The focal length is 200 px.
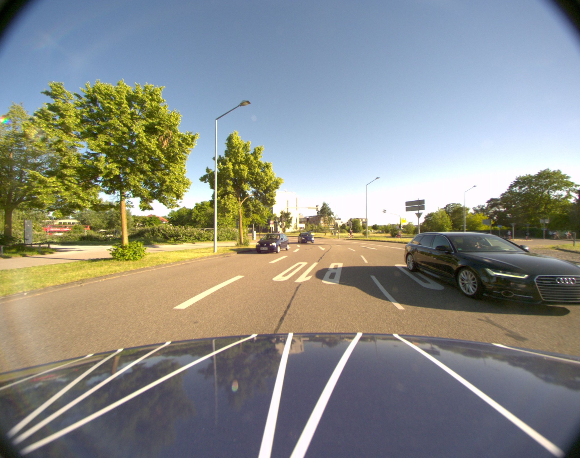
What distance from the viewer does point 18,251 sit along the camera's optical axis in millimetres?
12153

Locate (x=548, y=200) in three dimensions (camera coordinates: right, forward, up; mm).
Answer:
(75700, 59932, 9102)

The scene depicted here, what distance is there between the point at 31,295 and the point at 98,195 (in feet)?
16.8

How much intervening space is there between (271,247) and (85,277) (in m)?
9.13

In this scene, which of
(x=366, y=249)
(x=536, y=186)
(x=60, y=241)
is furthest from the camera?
(x=536, y=186)

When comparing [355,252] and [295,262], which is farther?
[355,252]

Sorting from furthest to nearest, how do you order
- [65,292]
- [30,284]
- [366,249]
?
[366,249], [30,284], [65,292]

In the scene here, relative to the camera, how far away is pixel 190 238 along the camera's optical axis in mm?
27091

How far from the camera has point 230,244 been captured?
2411 centimetres

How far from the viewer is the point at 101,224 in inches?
2797

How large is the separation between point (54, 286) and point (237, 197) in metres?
15.1

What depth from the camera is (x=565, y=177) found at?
56685 mm

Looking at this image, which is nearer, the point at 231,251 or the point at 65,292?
the point at 65,292

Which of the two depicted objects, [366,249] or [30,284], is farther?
[366,249]

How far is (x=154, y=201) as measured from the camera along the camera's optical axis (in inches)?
416

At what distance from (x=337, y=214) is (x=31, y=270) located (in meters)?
62.9

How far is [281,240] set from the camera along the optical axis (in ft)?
49.6

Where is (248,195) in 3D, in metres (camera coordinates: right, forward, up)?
(-4.75, 22.46, 3.94)

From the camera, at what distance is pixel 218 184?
17.1 meters

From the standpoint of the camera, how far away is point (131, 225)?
7599cm

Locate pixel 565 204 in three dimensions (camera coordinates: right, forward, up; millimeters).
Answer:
(68480, 50779, 6730)

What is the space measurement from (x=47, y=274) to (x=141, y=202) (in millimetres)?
5318

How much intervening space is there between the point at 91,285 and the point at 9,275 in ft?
14.6
